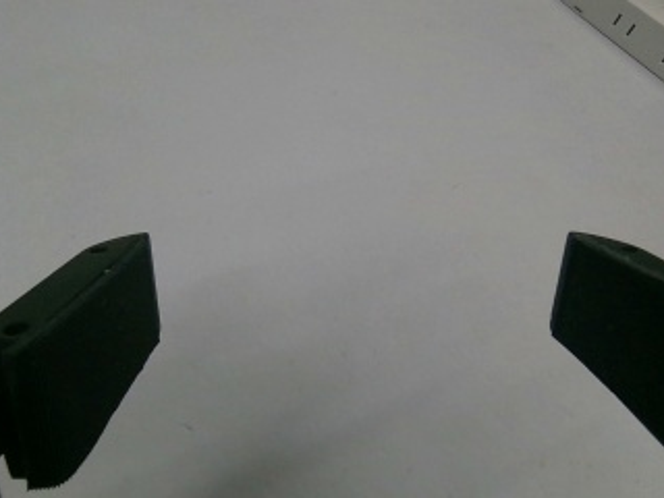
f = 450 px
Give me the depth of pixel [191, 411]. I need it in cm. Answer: ~13 centimeters
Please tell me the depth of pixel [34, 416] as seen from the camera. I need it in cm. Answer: ~6 centimeters
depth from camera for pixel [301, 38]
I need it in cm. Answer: ~25 centimeters
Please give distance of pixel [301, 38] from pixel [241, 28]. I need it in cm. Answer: ~3 centimeters
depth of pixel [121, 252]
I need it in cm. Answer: ~8 centimeters
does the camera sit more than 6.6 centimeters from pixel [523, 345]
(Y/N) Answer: Y
